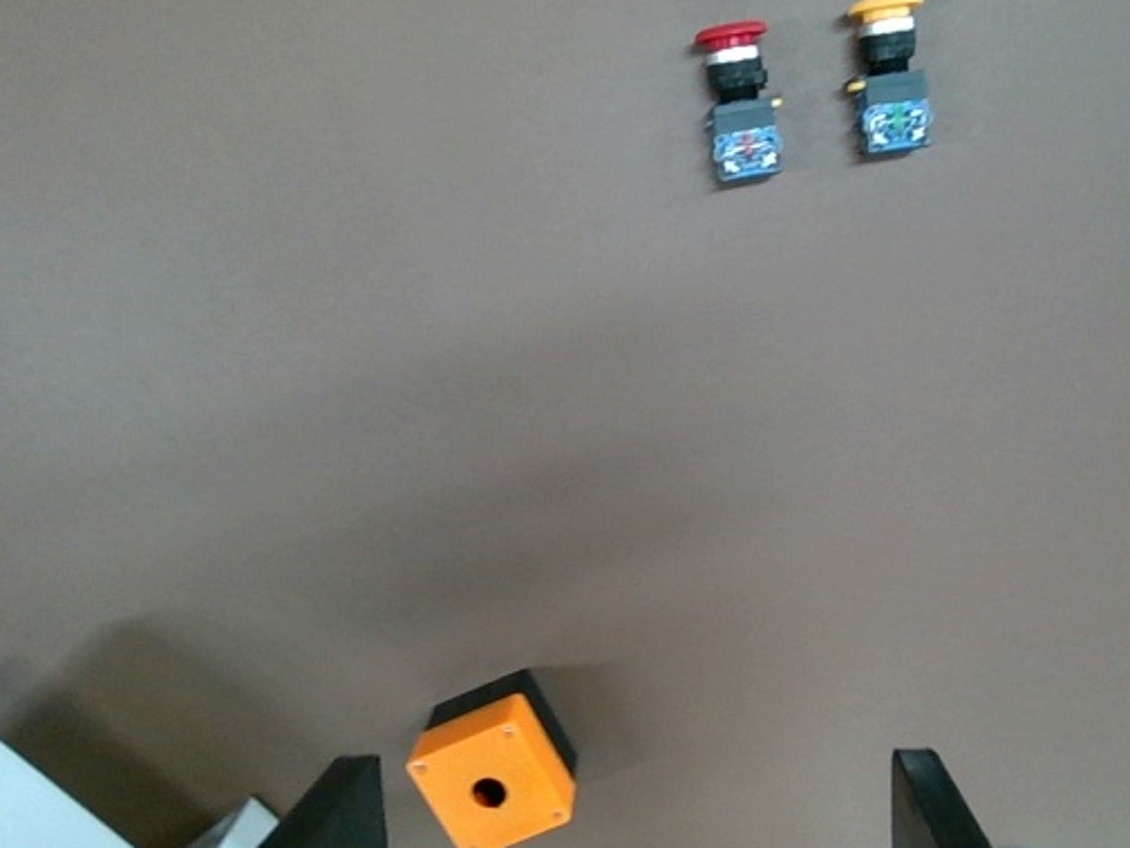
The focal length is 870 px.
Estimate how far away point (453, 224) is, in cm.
48.8
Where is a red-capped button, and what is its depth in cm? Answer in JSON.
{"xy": [741, 34], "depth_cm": 44.0}
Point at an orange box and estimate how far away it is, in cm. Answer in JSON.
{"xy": [493, 761], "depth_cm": 51.2}
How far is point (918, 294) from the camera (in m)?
0.508
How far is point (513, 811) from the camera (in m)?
0.522
